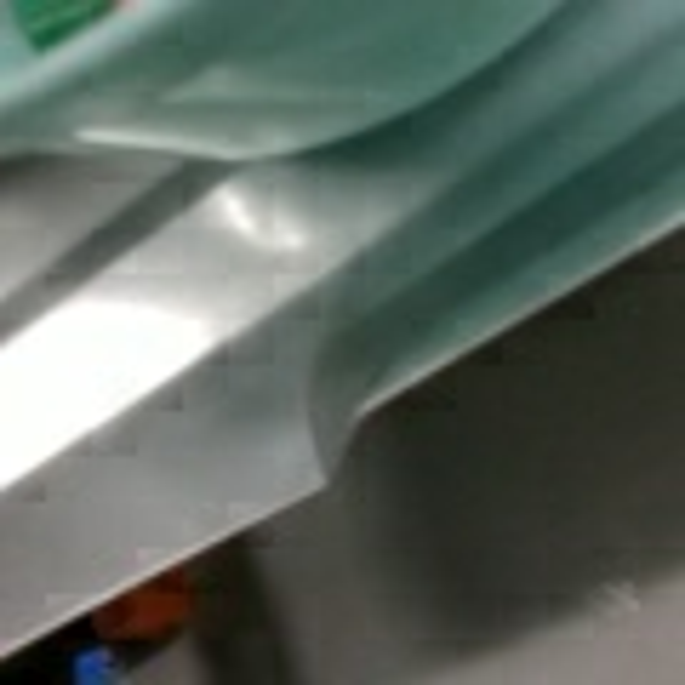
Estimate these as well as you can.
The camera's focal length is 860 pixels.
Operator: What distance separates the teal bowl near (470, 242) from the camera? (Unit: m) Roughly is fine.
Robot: ~0.09 m
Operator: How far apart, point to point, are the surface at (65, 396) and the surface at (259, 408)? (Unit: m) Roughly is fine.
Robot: ~0.03 m
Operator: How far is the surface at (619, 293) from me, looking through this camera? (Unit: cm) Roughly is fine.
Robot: ~15 cm
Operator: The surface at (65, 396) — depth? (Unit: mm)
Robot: ~122 mm
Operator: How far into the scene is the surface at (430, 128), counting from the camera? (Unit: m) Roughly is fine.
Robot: ~0.10 m
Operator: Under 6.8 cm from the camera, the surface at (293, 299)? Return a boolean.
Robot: false
